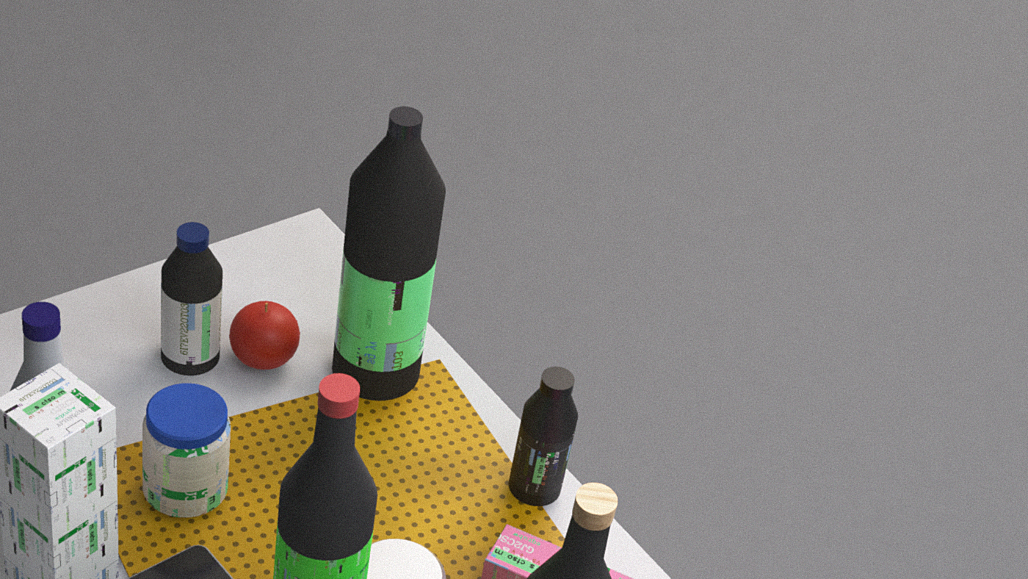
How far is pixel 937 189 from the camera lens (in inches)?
137.44

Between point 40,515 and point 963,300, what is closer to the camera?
point 40,515

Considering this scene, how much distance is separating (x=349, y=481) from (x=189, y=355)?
0.412 m

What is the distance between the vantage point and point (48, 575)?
1.399 m

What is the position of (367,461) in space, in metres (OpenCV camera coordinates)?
(-0.138, 0.163, 1.609)

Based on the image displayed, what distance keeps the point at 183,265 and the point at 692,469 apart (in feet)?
4.534

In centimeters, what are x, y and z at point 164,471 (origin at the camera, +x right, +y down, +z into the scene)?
(-30.4, 15.8, 148.4)

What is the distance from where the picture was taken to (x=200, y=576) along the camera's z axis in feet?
4.824

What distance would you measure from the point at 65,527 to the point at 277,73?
7.226ft

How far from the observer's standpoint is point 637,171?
11.135ft

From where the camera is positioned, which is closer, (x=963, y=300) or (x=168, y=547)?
(x=168, y=547)

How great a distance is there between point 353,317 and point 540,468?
229mm

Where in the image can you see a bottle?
[388,261]

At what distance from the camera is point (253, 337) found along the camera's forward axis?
1.644m

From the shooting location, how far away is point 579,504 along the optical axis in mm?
1198

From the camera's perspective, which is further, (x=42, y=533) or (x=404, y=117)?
(x=404, y=117)

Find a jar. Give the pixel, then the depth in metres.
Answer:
(186,450), 1.470 metres

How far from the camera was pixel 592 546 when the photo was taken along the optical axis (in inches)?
47.85

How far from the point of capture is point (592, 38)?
3.744 meters
